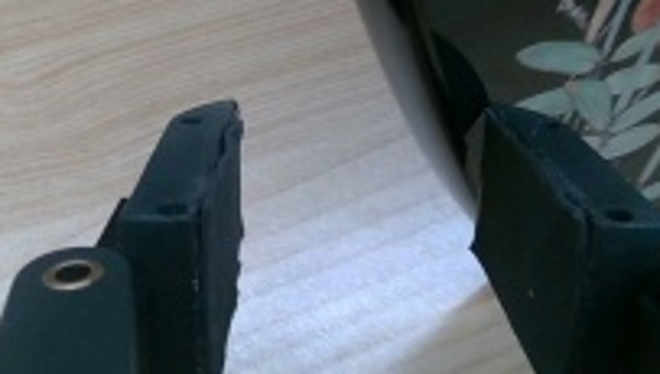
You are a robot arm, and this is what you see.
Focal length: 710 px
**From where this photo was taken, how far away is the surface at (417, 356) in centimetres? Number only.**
15.3

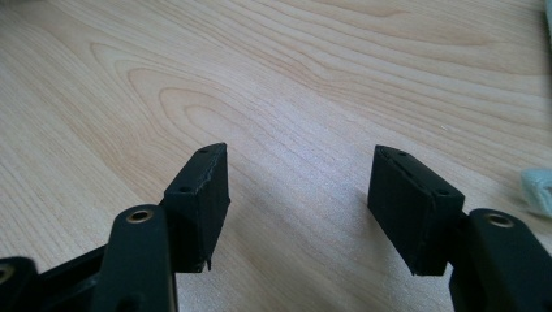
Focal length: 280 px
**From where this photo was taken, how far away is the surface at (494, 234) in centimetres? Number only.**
5.7

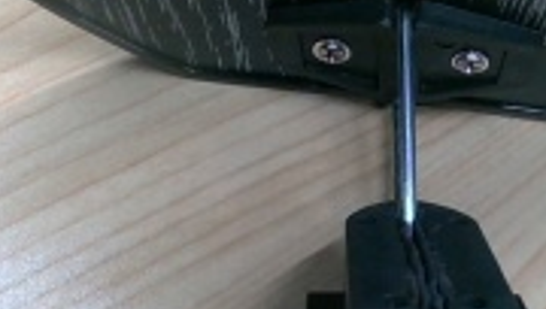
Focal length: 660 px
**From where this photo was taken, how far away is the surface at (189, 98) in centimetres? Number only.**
13.8

